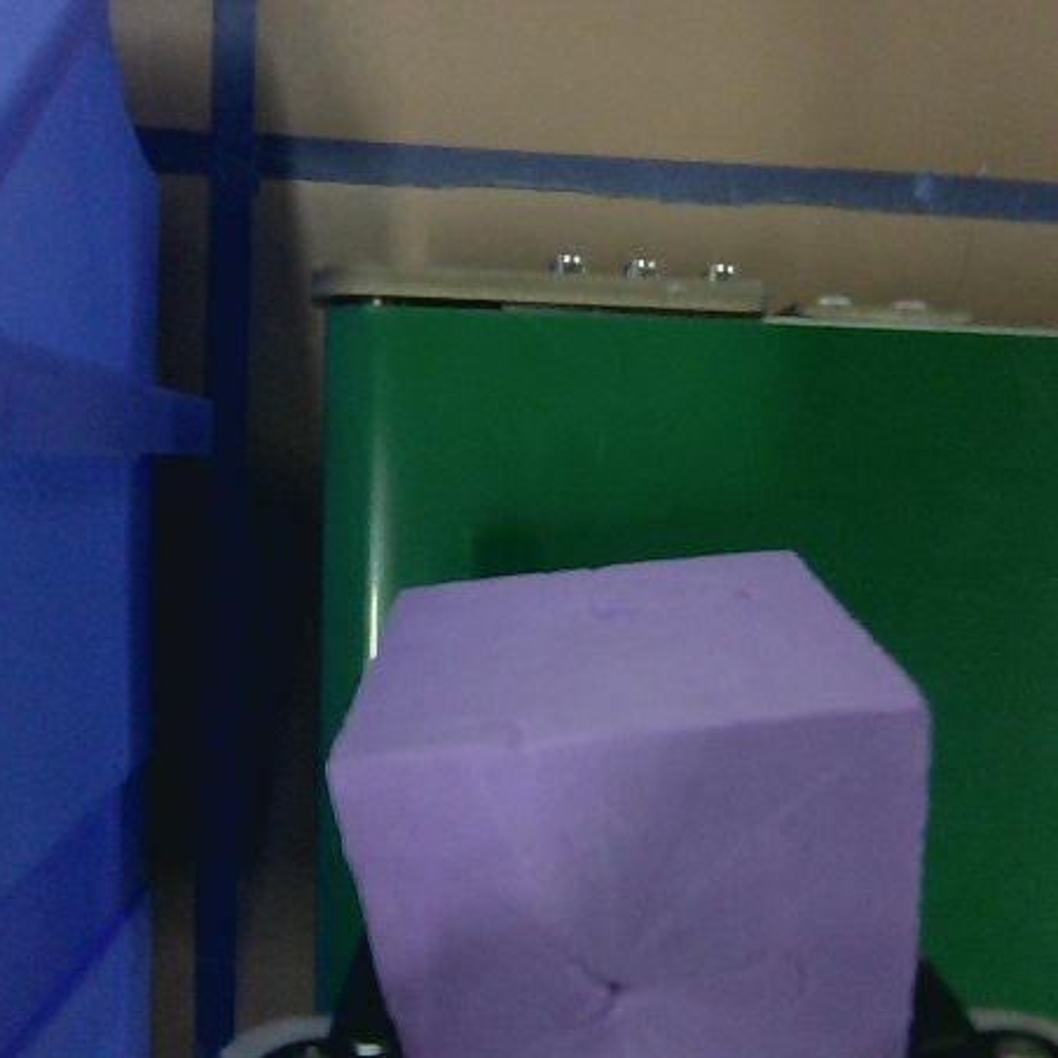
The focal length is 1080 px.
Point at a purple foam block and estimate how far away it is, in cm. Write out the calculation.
Position in the image: (642, 846)
Edges: (342, 837), (923, 837)
Span in pixels = 923 − 342 = 581 px
True span ≈ 6.4 cm
Depth = focal length × true span ÷ span in pixels = 1080 × 6.4 ÷ 581 = 11.9 cm
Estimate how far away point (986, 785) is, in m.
0.207
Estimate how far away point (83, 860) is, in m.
0.206
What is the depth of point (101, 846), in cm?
21.9
